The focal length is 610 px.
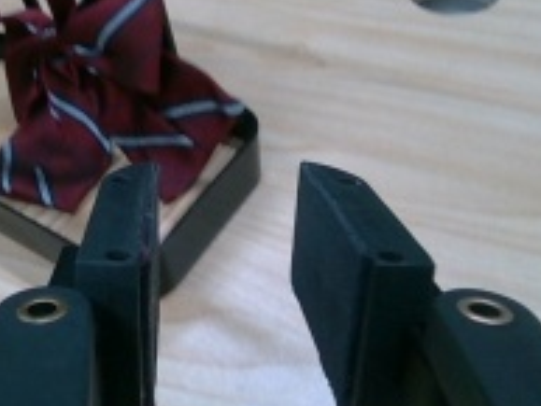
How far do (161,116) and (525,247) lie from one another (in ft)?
0.50

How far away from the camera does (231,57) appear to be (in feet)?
1.15

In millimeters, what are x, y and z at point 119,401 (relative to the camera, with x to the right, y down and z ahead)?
(-20, 26, 77)

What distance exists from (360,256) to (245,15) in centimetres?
32.4

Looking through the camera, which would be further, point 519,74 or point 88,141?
point 519,74

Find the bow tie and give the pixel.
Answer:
(93,93)

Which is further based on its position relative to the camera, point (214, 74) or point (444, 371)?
point (214, 74)

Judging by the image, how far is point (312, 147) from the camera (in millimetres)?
296

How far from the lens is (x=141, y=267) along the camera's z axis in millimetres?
73

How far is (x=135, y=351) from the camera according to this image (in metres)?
0.07

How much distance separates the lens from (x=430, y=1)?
390mm

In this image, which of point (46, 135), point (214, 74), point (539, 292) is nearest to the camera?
point (539, 292)

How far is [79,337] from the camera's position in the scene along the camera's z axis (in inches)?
2.52

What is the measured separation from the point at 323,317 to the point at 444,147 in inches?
8.47

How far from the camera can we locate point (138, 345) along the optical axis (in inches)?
2.94

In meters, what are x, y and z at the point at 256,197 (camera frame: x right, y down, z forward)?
(-0.007, -0.003, 0.277)

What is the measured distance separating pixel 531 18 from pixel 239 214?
201 millimetres

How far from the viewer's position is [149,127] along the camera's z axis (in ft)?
0.86
